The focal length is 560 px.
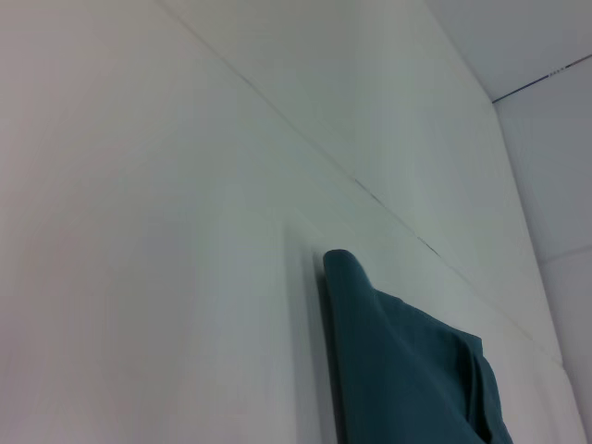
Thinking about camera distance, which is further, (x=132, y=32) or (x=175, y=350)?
(x=132, y=32)

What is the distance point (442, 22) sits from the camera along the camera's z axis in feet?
3.390

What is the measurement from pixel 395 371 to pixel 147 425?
0.566 feet

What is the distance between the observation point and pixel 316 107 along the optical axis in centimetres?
48.3

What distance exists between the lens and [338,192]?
1.500ft

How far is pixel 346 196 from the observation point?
0.466 m

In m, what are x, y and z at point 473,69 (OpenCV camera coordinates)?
(0.360, -0.307, 1.118)

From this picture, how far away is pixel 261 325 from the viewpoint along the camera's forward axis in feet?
1.044

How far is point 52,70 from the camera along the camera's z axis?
26.2 centimetres

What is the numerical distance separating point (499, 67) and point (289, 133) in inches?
33.01

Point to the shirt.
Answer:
(398,371)

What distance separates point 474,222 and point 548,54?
525 mm

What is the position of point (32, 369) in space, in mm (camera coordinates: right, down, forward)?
(-93, 52, 206)

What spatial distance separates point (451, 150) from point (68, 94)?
0.623m

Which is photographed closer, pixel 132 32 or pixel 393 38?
pixel 132 32

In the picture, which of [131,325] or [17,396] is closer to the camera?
[17,396]

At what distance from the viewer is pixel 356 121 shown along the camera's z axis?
54.4cm

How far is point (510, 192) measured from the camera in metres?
1.014
